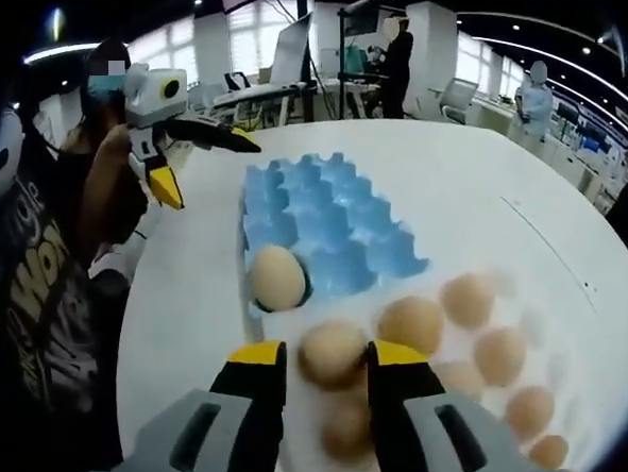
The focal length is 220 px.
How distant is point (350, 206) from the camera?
0.690ft

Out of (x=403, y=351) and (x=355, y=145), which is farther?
(x=355, y=145)

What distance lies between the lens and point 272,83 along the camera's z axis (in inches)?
26.13

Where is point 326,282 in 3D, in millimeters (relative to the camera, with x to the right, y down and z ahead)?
(9, 33, 159)

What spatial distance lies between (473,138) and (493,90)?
18.433 ft

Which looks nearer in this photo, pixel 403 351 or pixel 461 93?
pixel 403 351

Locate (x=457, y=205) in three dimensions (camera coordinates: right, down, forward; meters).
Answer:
(0.203, -0.044, 0.271)

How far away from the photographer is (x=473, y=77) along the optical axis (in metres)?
3.102

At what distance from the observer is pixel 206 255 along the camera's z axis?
0.225 meters

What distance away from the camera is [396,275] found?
0.517 feet

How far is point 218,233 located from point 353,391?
22.1 cm

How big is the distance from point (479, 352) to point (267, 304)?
0.468 ft

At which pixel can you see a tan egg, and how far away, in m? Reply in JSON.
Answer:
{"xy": [332, 348], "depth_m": 0.103}

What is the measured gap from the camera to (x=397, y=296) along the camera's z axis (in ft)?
0.463

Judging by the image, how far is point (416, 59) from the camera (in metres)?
2.613

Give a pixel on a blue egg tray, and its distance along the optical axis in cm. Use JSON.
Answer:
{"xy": [323, 225], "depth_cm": 20.8}

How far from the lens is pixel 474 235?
8.90 inches

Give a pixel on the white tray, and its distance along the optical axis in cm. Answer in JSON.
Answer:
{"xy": [451, 346], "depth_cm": 10.3}

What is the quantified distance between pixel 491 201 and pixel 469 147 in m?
0.295

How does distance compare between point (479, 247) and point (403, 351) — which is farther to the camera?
point (479, 247)

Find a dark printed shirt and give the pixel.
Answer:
(36, 295)
